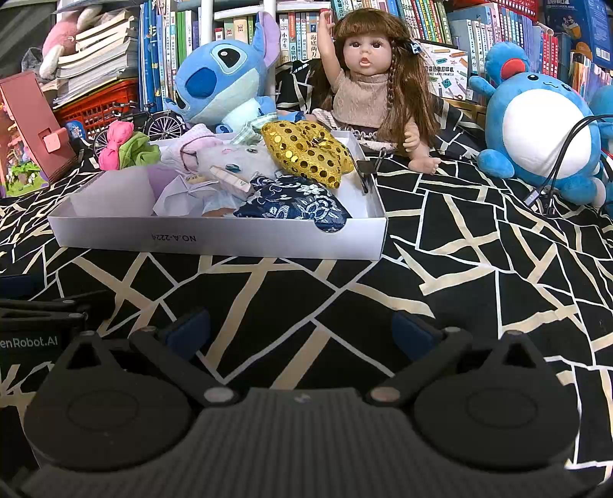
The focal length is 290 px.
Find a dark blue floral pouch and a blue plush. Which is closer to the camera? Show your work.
Dark blue floral pouch: pixel (292, 197), depth ≈ 20.1 cm
Blue plush: pixel (522, 123), depth ≈ 27.9 cm
Comparison: 20.1 < 27.9
Closer to the camera: dark blue floral pouch
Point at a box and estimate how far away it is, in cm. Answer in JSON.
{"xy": [264, 237], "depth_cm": 19.0}
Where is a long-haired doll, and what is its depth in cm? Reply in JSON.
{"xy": [375, 82], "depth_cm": 33.8}
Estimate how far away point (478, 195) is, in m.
0.288
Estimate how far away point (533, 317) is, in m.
0.147
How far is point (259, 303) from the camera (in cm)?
16.8
